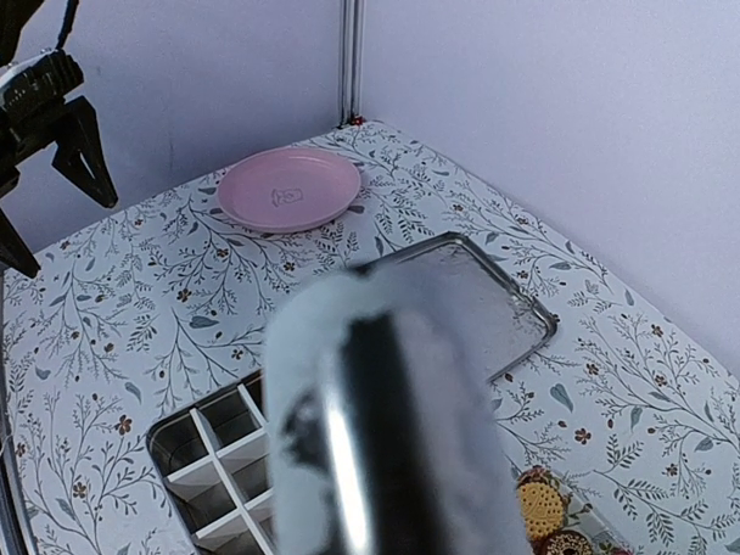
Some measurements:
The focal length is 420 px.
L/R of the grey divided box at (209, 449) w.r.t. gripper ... left
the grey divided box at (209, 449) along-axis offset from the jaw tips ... 12.8cm
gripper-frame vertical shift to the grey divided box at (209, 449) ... 12.9cm down
